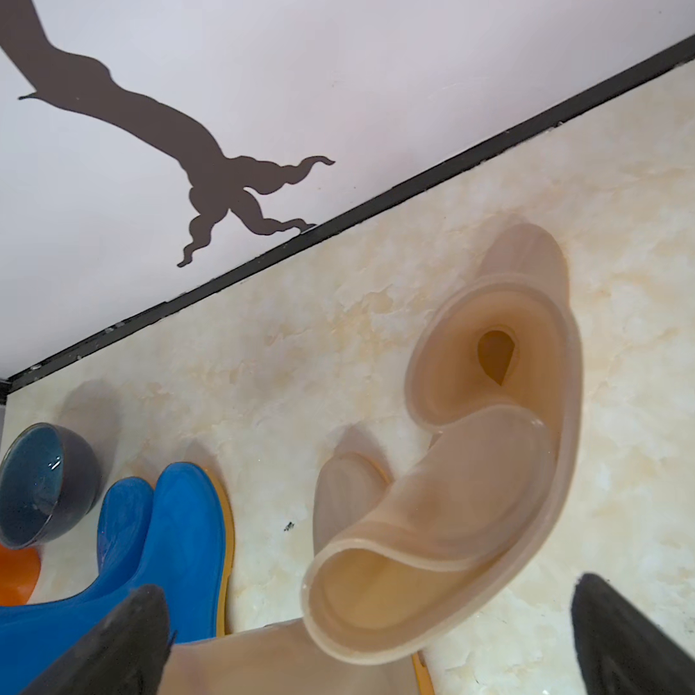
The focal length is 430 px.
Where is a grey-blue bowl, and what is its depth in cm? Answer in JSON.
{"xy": [38, 465], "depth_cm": 58.1}
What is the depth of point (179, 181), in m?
0.478
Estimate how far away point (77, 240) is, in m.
0.522
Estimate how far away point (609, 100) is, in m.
0.431
